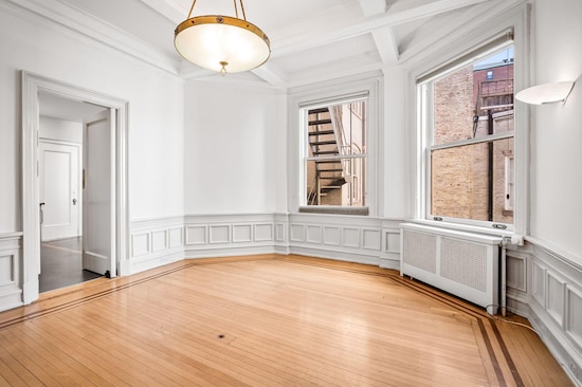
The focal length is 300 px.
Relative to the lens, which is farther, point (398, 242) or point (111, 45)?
point (398, 242)

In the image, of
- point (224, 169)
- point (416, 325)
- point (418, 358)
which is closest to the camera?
point (418, 358)

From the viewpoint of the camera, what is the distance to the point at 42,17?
2956 mm

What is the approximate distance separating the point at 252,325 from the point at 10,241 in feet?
8.26

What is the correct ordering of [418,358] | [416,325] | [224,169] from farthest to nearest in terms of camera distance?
[224,169]
[416,325]
[418,358]

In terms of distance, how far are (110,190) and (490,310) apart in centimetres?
461

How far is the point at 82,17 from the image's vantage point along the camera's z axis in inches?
127

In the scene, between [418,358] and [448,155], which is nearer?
[418,358]

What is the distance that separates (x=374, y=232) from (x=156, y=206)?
3.42m

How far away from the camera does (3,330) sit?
2365 millimetres

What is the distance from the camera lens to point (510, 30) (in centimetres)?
294

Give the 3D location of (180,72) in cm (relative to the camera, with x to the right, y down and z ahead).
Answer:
(-181, -197, 471)

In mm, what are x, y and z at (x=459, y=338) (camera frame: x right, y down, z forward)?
(1355, 1177, 2479)

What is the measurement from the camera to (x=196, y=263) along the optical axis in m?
4.70

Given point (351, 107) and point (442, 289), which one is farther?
point (351, 107)

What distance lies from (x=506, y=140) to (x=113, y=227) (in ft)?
15.7

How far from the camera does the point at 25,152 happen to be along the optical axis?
2842 millimetres

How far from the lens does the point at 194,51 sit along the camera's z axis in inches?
86.4

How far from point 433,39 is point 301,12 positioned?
1.65 meters

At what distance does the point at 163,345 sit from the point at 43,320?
1.30m

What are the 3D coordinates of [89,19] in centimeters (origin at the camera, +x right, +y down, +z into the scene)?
(-235, -202, 330)

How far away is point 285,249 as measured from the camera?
5432 mm

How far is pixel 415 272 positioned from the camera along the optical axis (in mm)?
3920
